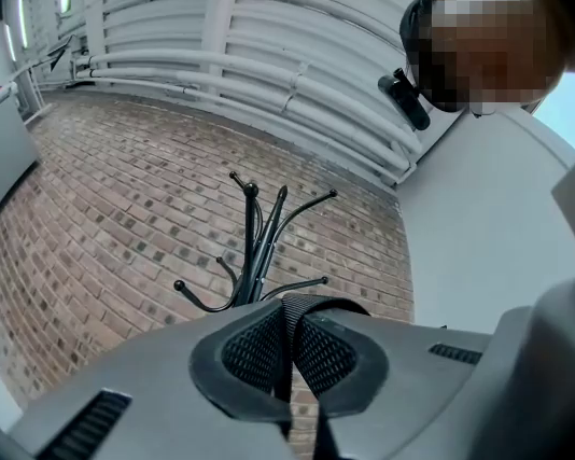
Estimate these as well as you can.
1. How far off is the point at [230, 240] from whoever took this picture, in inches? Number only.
25.0
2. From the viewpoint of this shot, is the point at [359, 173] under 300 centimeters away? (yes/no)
Yes.
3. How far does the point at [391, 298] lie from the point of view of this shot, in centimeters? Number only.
76.3
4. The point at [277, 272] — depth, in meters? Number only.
0.639
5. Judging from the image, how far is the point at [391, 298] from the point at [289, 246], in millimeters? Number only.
630
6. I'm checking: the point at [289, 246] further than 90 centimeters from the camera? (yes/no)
No.
